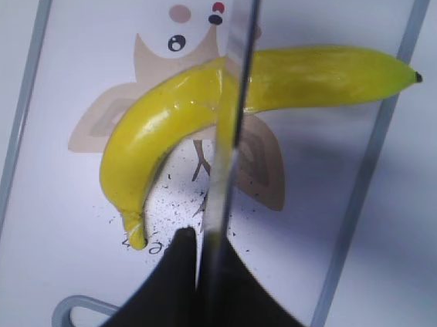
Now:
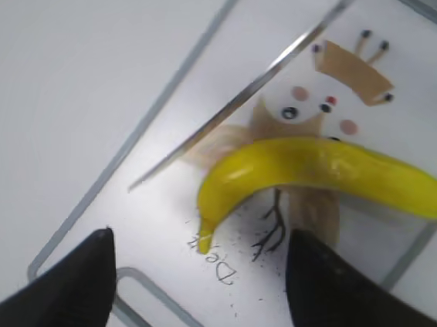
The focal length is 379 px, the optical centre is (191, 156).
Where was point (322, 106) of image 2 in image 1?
[211, 19]
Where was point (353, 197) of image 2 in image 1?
[287, 113]
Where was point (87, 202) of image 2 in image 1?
out of view
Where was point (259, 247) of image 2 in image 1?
[201, 214]
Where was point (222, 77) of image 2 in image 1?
[81, 33]
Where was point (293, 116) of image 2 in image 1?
[181, 45]
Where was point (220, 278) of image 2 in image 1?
hidden
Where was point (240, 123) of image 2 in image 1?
[125, 79]
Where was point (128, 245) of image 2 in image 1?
[58, 271]
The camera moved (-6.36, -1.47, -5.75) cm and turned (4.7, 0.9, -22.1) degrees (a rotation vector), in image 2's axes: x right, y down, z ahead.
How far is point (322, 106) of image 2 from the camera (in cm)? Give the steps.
Same point in image 1: (211, 19)
Lens distortion: small
Corrected for the turn = (211, 19) rotated by (-4.7, -0.9, 22.1) degrees = (248, 69)
Disparity in x = 248 − 322 = -74 px
Pixels from centre = 248 − 191 = 57 px
Depth = (focal length × move right − pixels from centre × move ahead) ÷ disparity = (379 × (-6.36) − 57 × (-5.75)) ÷ (-74) = (-2410.44 − (-327.75)) ÷ (-74) = -2082.69 ÷ (-74) = 28.1 cm
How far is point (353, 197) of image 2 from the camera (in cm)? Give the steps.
Same point in image 1: (287, 113)
Lens distortion: small
Corrected for the turn = (287, 113) rotated by (-4.7, -0.9, 22.1) degrees = (284, 181)
Disparity in x = 284 − 353 = -69 px
Pixels from centre = 284 − 191 = 93 px
Depth = (focal length × move right − pixels from centre × move ahead) ÷ disparity = (379 × (-6.36) − 93 × (-5.75)) ÷ (-69) = (-2410.44 − (-534.75)) ÷ (-69) = -1875.69 ÷ (-69) = 27.2 cm
